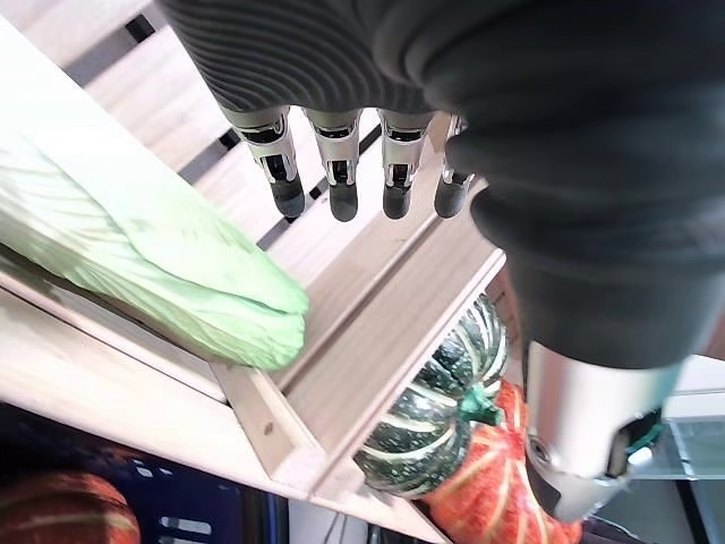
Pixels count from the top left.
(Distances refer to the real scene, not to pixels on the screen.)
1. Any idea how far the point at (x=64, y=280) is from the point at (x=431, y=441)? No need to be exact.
271 mm
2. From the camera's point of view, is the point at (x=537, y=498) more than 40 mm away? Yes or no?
Yes
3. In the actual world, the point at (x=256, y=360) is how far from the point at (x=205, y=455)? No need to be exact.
73 mm
